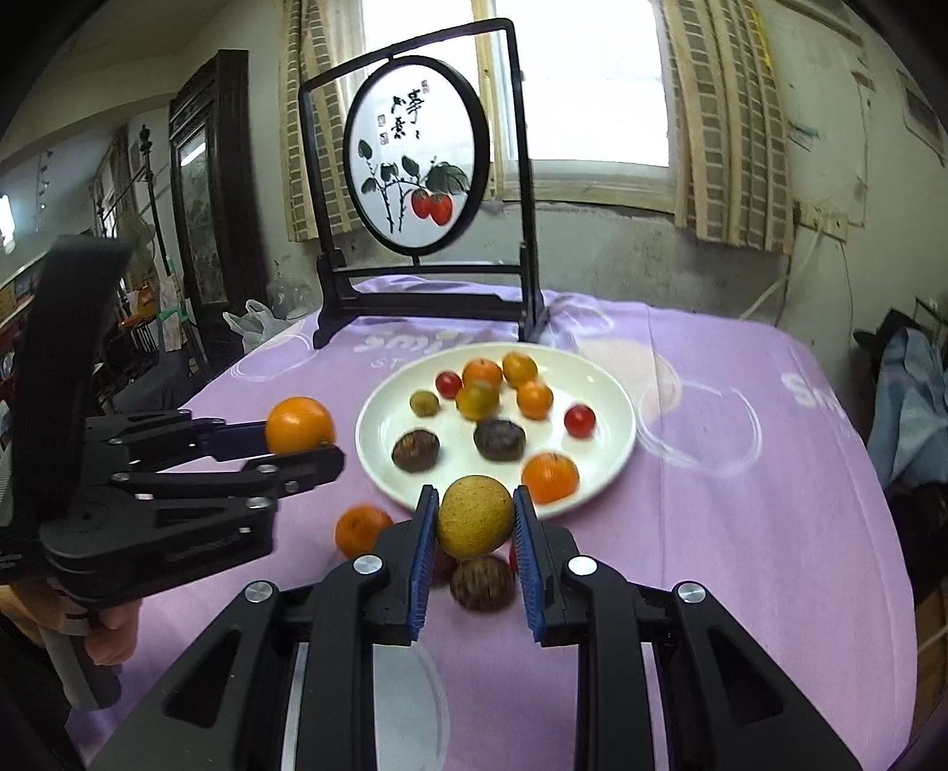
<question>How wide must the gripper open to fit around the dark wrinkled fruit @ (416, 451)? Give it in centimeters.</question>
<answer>3.9</answer>
